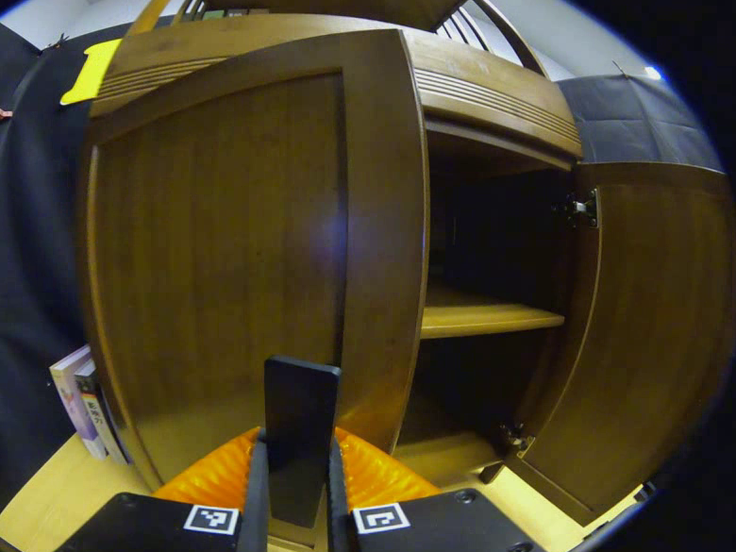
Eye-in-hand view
The spot at pixel (453, 271) to the spot at pixel (500, 386), how far in mm? -> 285 millimetres
What's the depth to the spot at pixel (453, 271) in mm? -> 628 millimetres
i need the depth for the spot at pixel (60, 365)
Report lengths in mm. -> 266 millimetres
Is the gap between the camera and the spot at pixel (491, 399) smaller than 800 millimetres? (Y/N) -> Y
Find the depth of the spot at pixel (500, 386). Report lengths in mm. -> 445 millimetres
What's the depth of the spot at pixel (547, 338) in this frame in mm? -> 355 millimetres
Length of the straight line joining the spot at pixel (472, 120) and the spot at pixel (60, 365) in mm? -> 671 millimetres
The spot at pixel (547, 338) and the spot at pixel (528, 218): distance in mm? -> 190 millimetres
